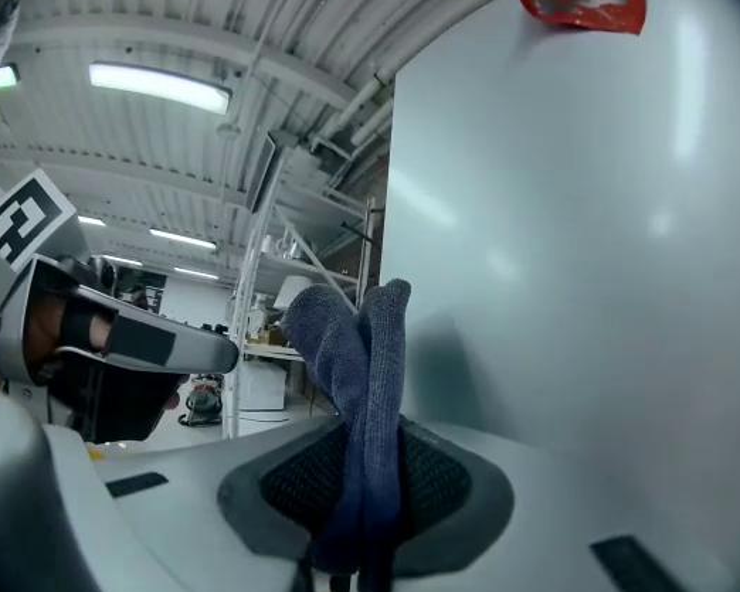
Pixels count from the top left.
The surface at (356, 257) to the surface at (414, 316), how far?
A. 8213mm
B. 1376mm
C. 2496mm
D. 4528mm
B
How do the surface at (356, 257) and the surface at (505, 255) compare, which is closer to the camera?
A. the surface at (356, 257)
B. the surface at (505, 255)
B
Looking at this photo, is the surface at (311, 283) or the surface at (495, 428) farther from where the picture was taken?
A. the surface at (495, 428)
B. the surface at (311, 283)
B
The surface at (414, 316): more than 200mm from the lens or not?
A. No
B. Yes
A
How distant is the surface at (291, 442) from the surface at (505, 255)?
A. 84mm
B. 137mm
B
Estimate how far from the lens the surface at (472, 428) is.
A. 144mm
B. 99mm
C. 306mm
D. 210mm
B
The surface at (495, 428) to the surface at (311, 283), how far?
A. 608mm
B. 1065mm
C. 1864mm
B
